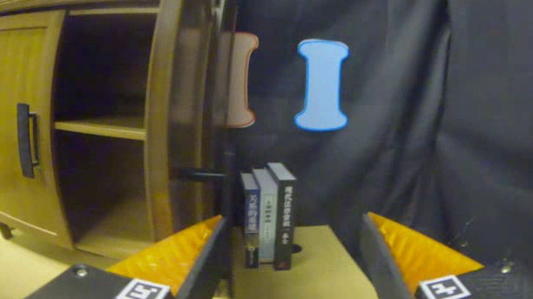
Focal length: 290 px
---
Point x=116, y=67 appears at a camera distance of 26.9 in.
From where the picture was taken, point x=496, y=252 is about 21.5 in away.
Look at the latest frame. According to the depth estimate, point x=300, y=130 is 33.6 in from the camera.
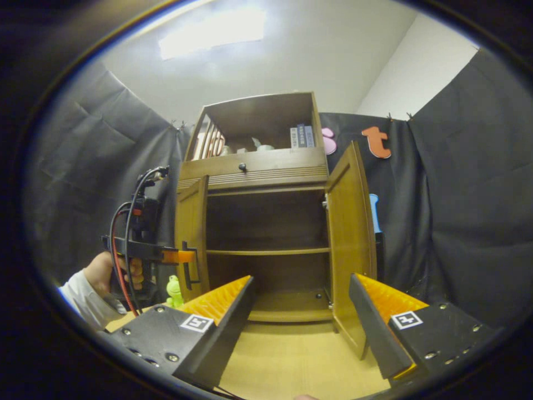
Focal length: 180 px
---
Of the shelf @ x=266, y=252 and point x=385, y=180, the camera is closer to the shelf @ x=266, y=252.
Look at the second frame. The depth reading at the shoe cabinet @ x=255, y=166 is 23.5 in.
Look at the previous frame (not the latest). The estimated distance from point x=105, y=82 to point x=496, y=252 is 49.2 in.
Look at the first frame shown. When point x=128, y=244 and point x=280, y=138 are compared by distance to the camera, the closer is point x=128, y=244.
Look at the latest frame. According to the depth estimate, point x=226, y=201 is 28.3 in from the camera.
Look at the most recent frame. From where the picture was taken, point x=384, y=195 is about 35.2 in away.
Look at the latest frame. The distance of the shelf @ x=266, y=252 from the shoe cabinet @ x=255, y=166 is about 12.7 in.
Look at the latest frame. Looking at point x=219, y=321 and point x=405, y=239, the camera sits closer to point x=219, y=321.
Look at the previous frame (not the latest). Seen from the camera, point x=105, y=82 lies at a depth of 27.1 in.
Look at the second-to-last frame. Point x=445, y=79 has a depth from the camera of 33.0 in.
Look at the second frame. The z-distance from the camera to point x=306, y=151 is 23.2 in.
